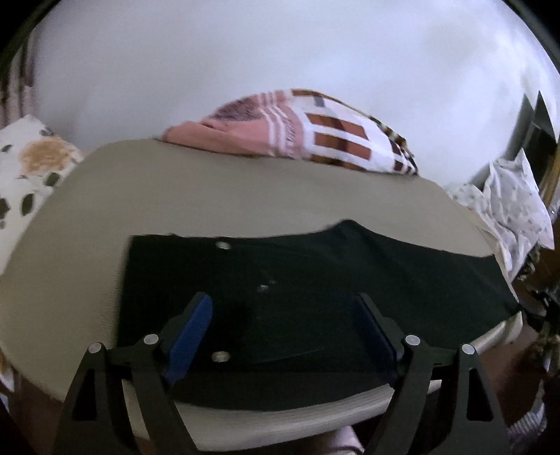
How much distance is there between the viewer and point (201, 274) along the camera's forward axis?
0.653 ft

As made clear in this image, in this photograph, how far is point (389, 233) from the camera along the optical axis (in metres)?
0.375

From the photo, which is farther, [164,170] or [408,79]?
[408,79]

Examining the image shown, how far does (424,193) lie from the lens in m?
0.580

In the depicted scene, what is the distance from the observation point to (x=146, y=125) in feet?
1.765

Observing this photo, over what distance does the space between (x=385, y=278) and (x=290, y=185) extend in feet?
0.831

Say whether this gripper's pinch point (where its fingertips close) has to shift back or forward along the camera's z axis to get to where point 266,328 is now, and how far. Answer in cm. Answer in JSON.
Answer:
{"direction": "forward", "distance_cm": 6.1}

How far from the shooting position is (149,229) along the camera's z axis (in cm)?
27.4

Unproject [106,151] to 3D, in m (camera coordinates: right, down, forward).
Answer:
(-0.479, -0.232, 0.416)

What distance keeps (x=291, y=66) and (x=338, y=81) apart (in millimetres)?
159

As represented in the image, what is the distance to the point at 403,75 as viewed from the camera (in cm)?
50.2

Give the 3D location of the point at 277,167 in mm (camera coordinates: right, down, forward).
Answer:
(-5, -152, 465)

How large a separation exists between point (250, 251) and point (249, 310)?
66 mm

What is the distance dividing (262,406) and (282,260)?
15.8 cm

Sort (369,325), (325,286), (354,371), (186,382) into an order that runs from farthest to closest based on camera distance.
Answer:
1. (325,286)
2. (354,371)
3. (186,382)
4. (369,325)

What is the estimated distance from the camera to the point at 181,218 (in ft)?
0.989

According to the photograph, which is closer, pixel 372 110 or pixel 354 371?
pixel 354 371

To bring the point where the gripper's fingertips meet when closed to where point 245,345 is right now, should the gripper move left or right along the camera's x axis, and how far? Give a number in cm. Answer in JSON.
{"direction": "left", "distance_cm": 3.2}

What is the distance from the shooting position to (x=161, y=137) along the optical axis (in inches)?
19.21

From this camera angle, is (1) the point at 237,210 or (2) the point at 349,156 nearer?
(1) the point at 237,210

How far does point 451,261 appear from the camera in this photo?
0.352 m

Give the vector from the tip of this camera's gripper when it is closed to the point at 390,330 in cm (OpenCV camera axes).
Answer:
(4.9, 0.7, -5.1)

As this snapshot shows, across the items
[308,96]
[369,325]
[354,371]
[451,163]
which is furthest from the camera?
[451,163]

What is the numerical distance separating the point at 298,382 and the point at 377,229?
1.003 ft

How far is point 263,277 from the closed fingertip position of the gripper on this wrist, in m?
0.093

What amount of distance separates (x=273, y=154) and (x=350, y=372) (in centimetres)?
45.0

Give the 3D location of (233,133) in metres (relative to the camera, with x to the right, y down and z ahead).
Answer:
(-0.103, -0.229, 0.435)
